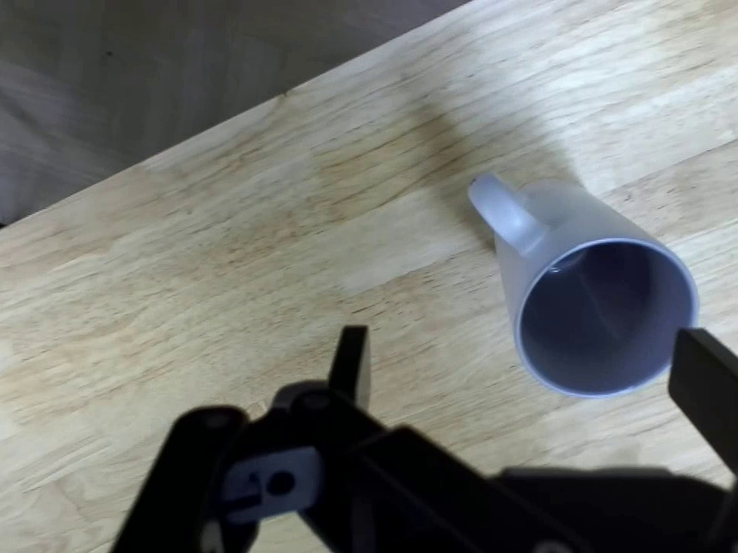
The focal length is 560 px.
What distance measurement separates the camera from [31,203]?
116.5cm

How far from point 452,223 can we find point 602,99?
0.118 meters

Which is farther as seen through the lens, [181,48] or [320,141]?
[181,48]

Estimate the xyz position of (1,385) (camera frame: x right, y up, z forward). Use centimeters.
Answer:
(-27.4, -8.2, 44.9)

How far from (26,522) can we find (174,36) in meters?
0.802

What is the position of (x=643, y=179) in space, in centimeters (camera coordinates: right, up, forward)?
(17.6, 6.2, 34.7)

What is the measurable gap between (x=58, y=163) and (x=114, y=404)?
2.762ft

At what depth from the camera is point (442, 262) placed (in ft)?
1.249

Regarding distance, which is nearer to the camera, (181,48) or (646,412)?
(646,412)

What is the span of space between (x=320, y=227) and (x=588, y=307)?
17.8cm

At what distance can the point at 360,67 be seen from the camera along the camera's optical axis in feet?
1.094

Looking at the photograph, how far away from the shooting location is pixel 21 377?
1.458 feet

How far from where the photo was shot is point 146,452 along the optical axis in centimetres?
46.8

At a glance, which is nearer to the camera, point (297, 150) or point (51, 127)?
point (297, 150)

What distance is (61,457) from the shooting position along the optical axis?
18.72 inches

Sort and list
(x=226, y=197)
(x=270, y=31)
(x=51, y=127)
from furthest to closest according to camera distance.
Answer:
(x=51, y=127), (x=270, y=31), (x=226, y=197)

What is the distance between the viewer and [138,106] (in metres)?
1.066

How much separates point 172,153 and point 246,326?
12.7 centimetres

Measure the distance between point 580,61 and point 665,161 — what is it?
0.085 m

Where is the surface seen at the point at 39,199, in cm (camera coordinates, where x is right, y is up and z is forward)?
(-63.7, 15.0, 116.0)

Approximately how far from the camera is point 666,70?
31.9 centimetres

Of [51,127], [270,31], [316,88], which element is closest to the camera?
[316,88]

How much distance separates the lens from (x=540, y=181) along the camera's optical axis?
13.75 inches
